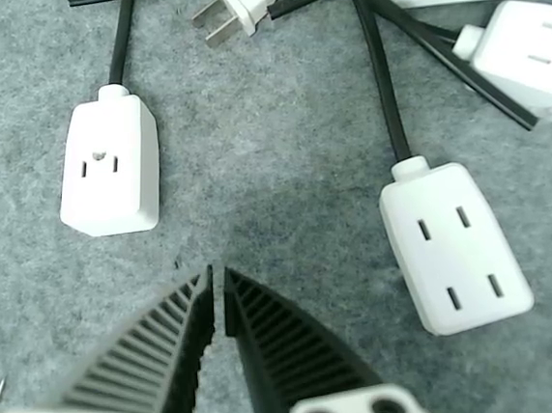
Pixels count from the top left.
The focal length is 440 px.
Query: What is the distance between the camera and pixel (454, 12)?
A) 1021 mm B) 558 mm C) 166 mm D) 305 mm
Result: C)
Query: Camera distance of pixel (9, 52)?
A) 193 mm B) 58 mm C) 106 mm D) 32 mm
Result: A)
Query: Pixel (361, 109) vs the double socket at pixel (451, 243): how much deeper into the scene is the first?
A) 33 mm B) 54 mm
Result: A)
